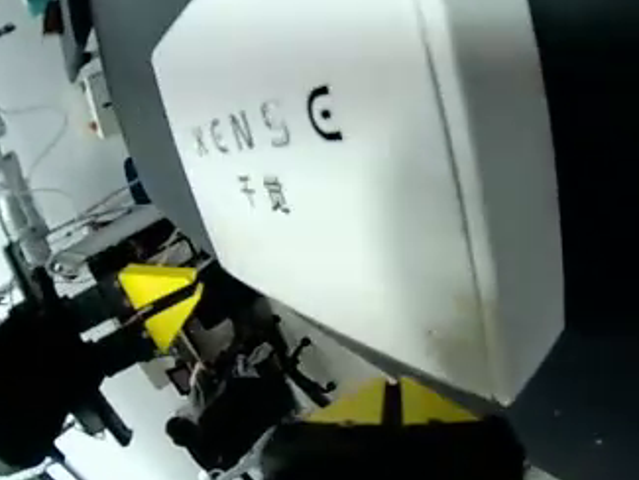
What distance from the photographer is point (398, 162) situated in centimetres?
9.1

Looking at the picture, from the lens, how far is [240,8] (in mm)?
115

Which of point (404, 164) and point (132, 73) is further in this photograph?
point (132, 73)

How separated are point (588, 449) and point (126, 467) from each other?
4165mm

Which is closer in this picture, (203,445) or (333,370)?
(203,445)

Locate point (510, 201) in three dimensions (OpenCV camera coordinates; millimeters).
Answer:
(43, -9, 86)

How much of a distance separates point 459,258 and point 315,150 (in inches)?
2.01

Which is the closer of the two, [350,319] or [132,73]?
[350,319]

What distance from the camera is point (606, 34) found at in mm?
69

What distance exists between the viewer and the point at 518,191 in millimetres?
87

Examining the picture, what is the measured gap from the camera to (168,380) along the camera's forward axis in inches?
133.47

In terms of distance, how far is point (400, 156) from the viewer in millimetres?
90

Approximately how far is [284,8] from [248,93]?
3.9cm

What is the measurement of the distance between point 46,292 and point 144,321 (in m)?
0.06

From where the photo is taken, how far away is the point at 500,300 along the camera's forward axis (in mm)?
90

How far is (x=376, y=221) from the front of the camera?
0.357 ft

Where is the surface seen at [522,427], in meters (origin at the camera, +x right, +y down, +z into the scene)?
(0.092, 0.091, 0.163)
